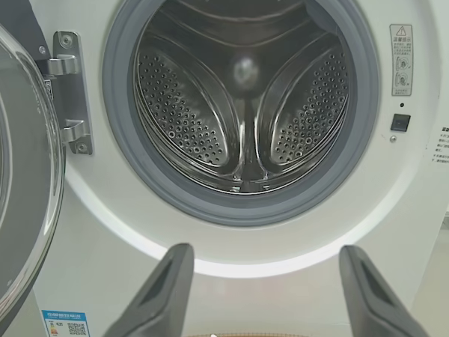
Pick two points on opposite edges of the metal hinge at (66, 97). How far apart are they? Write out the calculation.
Physical size ~ 13.3 cm
Edge pixels: (58, 31), (73, 152)
Size in the image = sqrt((73 - 58)**2 + (152 - 31)**2) = 122 px
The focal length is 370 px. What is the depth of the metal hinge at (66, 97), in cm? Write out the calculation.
Distance = focal length * physical size / size in the image = 370 * 13.3 / 122 = 40.3 cm
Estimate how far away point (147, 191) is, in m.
0.472
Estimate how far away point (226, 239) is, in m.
0.511
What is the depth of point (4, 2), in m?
0.290
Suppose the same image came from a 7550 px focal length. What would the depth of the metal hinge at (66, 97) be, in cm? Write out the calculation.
Distance = focal length * physical size / size in the image = 7550 * 13.3 / 122 = 823.1 cm
